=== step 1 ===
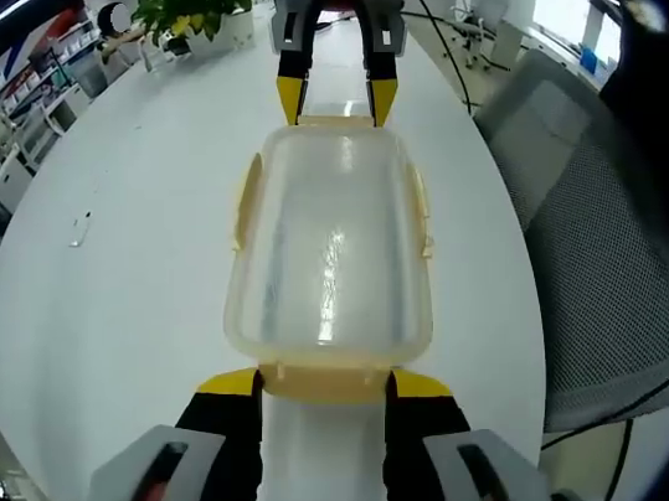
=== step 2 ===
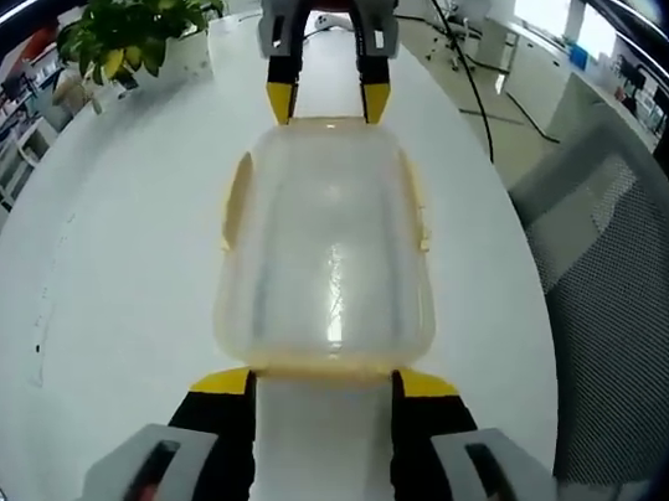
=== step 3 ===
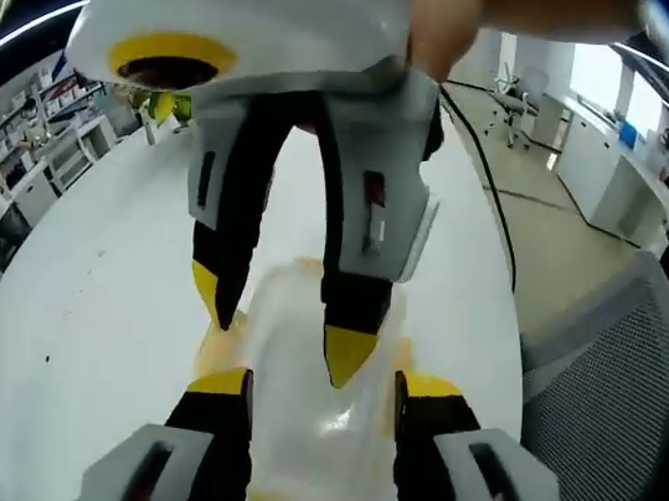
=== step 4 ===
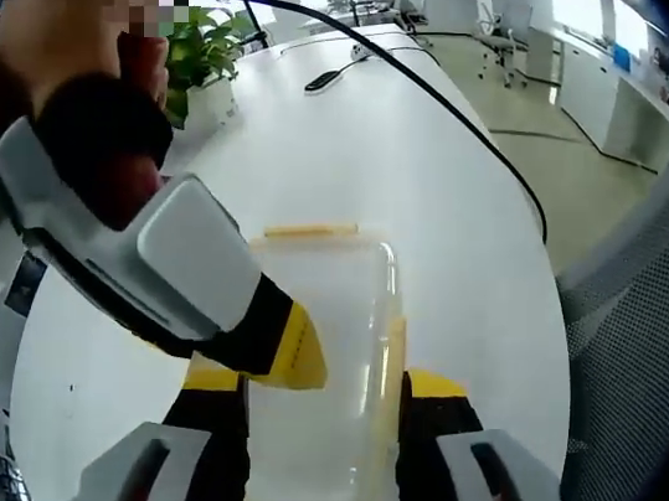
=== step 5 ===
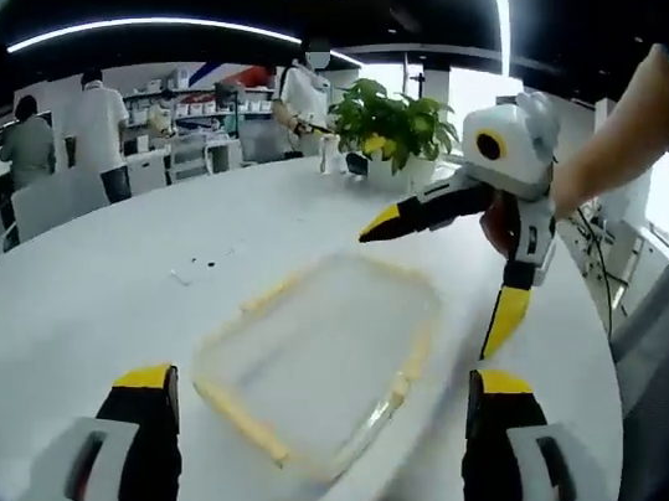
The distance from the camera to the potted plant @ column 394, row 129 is 62 cm.
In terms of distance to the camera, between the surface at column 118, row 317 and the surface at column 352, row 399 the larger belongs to the surface at column 118, row 317.
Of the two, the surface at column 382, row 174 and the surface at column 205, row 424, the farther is the surface at column 382, row 174.
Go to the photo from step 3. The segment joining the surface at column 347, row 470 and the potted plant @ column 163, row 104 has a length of 59 cm.
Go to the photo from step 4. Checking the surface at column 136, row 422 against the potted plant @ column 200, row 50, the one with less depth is the surface at column 136, row 422.
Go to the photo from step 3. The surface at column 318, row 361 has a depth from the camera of 22 cm.
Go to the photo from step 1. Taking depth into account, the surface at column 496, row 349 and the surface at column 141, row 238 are 38 cm apart.
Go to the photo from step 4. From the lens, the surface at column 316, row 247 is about 25 cm away.
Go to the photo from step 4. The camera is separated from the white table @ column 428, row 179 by 27 cm.
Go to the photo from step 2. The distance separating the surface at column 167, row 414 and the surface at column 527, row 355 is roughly 30 cm.
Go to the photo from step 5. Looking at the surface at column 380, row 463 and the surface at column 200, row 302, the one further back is the surface at column 200, row 302.
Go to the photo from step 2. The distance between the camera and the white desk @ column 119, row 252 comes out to 22 cm.
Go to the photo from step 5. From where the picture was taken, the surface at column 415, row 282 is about 34 cm away.
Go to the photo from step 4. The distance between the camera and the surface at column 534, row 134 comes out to 155 cm.
